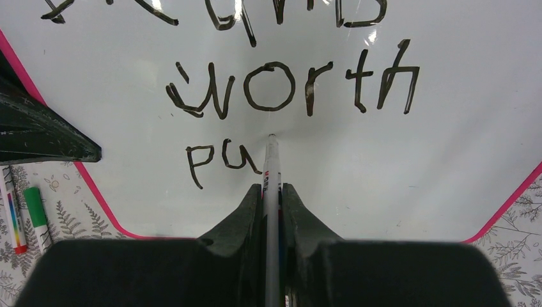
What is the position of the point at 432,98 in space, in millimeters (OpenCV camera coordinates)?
(96, -36, 167)

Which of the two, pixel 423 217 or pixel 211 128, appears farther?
pixel 423 217

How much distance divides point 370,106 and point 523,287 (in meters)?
0.30

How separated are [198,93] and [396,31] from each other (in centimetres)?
11.6

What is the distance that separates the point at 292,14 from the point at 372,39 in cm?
4.5

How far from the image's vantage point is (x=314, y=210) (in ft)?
0.79

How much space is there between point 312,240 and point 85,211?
310 millimetres

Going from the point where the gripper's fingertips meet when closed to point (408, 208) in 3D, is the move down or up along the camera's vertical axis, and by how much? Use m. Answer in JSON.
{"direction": "down", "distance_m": 0.026}

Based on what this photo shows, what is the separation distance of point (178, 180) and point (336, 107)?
0.437 ft

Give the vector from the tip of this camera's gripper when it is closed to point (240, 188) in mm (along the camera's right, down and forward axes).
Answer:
(-27, 7, 75)

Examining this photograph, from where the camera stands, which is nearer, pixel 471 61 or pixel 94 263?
pixel 94 263

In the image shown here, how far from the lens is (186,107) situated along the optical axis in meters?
0.18

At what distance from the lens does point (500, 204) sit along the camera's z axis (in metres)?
0.23

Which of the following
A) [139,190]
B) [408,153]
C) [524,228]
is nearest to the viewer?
[408,153]

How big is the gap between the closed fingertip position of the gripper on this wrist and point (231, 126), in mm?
59

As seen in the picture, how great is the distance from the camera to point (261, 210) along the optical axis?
0.389 feet

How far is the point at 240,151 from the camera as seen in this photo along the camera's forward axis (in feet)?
0.65

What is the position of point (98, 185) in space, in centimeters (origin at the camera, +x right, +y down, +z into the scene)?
(-14.4, 2.3, 22.6)

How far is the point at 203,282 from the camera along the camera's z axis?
0.04 metres

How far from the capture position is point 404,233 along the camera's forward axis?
260 mm

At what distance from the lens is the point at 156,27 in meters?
0.14

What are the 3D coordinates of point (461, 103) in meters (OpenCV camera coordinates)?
(0.116, -0.033, 0.169)

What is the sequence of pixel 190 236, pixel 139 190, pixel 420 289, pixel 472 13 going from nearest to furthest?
pixel 420 289 → pixel 472 13 → pixel 139 190 → pixel 190 236

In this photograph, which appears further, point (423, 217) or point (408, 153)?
point (423, 217)

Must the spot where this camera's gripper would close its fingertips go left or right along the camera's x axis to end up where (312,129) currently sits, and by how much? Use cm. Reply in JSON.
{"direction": "right", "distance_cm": 2.6}

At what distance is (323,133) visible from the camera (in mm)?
186

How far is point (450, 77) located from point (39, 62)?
0.778ft
